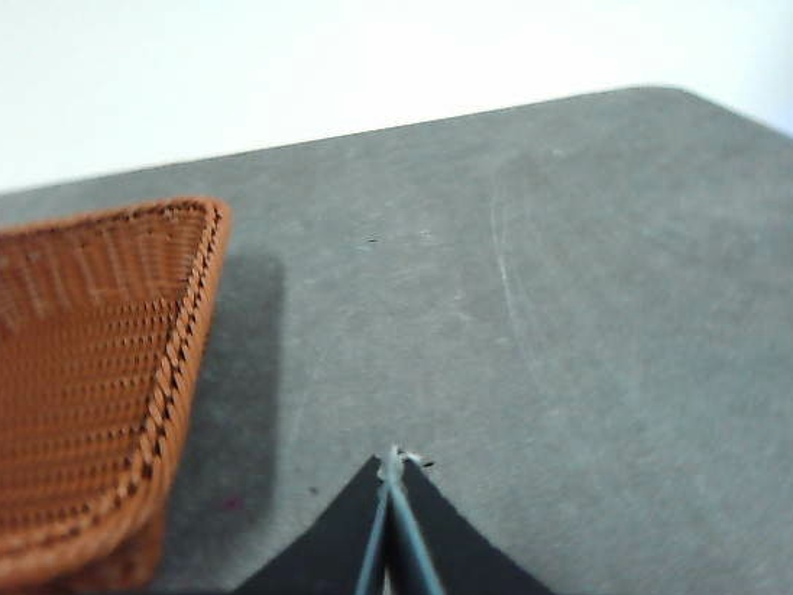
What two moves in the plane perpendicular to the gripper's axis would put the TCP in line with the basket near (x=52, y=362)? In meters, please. left 0.198 m and down 0.074 m
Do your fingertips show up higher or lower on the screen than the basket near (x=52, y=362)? lower
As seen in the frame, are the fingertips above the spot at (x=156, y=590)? yes
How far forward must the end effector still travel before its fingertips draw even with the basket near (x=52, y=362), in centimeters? 23.5 cm
